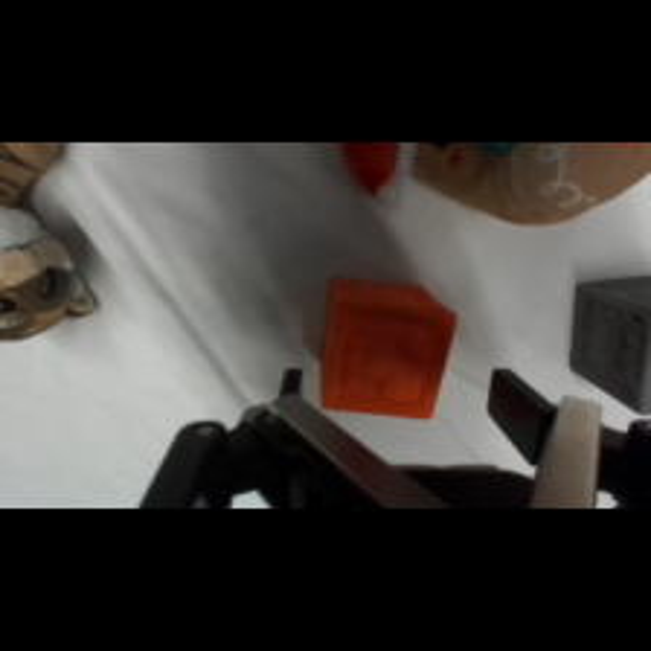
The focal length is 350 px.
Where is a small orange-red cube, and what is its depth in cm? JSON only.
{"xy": [385, 350], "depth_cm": 16.3}
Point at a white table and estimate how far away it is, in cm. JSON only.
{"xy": [175, 364], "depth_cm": 21.7}
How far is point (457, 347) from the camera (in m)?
0.22
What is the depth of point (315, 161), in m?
0.18
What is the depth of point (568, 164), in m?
0.11
